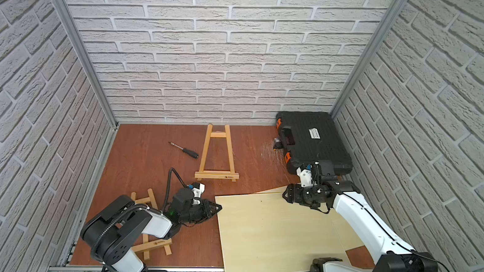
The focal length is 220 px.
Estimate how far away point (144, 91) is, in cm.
112.2
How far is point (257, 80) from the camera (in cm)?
106.9
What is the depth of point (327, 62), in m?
1.000
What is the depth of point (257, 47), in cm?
94.5
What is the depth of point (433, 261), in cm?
40.6
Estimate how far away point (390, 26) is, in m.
0.834
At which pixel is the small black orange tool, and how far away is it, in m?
(278, 144), 1.131 m
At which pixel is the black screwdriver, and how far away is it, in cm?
(192, 154), 109.0 cm
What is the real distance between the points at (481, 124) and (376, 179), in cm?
39.9
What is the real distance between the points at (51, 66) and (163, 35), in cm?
41.7
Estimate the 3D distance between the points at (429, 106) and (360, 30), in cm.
40.3
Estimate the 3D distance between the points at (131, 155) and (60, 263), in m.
0.509
